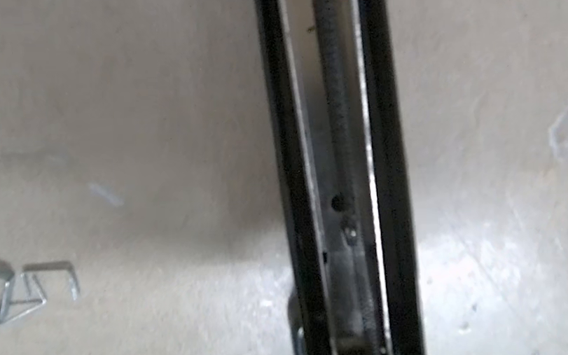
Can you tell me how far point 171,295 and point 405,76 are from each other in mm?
77

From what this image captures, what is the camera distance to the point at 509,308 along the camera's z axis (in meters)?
0.123

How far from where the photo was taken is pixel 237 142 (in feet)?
0.361

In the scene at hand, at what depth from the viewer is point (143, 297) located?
0.125 meters

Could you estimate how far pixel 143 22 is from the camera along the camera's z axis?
0.101 m

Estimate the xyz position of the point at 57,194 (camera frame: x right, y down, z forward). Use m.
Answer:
(-0.055, 0.003, 0.116)

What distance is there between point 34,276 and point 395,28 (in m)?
0.106

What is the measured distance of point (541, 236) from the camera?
11.6 cm

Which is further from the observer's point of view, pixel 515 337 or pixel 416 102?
pixel 515 337

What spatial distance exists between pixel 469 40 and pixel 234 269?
7.6 cm

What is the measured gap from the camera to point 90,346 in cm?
13.1

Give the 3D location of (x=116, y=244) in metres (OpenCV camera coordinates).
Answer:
(-0.042, 0.015, 0.120)

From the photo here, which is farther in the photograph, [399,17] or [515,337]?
[515,337]

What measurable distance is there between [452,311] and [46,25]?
0.383ft

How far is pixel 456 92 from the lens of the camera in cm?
10.5

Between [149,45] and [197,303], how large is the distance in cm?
6.2

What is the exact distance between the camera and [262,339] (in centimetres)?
12.8

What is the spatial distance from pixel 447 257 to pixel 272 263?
0.143 ft

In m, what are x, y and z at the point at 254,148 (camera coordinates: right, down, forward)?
(-0.007, -0.007, 0.111)

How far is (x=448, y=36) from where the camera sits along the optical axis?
101 millimetres
